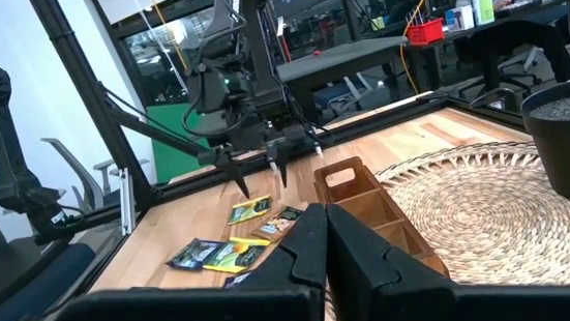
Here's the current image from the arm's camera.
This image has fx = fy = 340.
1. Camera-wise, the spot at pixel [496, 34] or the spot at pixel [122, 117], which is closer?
The spot at pixel [122, 117]
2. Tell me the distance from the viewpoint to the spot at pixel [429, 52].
2.68 metres
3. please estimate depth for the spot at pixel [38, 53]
2.57 metres
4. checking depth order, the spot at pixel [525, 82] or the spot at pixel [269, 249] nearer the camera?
The spot at pixel [269, 249]
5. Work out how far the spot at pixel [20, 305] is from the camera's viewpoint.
1.34 metres
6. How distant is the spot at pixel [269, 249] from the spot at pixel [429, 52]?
2.72 metres
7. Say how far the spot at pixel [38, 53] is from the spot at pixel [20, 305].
2.01 metres
